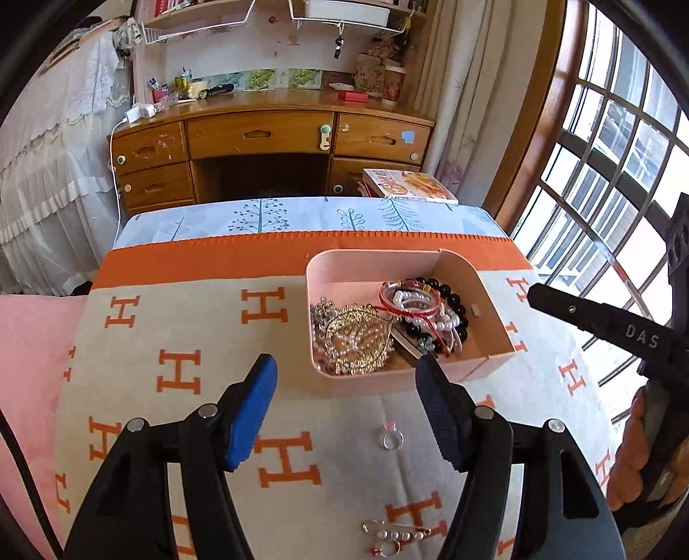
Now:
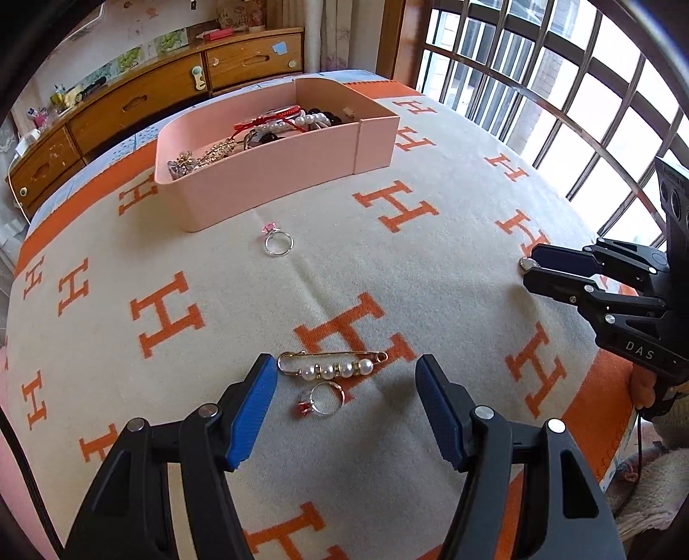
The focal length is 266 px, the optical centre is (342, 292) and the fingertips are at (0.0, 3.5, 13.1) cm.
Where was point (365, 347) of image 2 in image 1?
[422, 525]
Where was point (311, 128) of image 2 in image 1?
[446, 339]
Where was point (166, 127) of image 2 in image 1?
[316, 263]
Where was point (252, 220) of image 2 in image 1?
[376, 408]
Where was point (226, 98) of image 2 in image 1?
[375, 248]
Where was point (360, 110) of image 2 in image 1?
[485, 315]
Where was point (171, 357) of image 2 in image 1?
[286, 495]
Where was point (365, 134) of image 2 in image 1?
[485, 364]
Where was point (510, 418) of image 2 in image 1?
out of view
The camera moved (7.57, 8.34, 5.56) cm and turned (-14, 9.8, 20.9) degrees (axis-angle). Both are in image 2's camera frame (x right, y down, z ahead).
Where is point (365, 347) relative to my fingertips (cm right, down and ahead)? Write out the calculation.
In image 1: (422, 525)
Lens distortion: too large to triangulate
Depth by eye ~ 13.2 cm
Right of the camera = (x - centre x) * depth / focal length = (365 - 342) * 13.2 / 266 = 1.1 cm
Down from the camera = (y - centre y) * depth / focal length = (347 - 292) * 13.2 / 266 = 2.7 cm
From the fingertips = (right, down, depth) - fingertips = (1.1, 2.7, 13.2) - (0.0, 3.5, 13.1) = (1.1, -0.8, 0.1) cm
Is that point where the fingertips would close? yes
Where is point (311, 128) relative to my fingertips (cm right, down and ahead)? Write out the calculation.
In image 1: (446, 339)
Lens distortion: too large to triangulate
Depth by eye ~ 18.4 cm
Right of the camera ~ -2.5 cm
Down from the camera ~ -13.2 cm
From the fingertips = (right, down, depth) - fingertips = (-2.5, -13.2, 18.4) - (0.0, 3.5, 13.1) = (-2.5, -16.7, 5.3) cm
Is that point where the fingertips would close? no
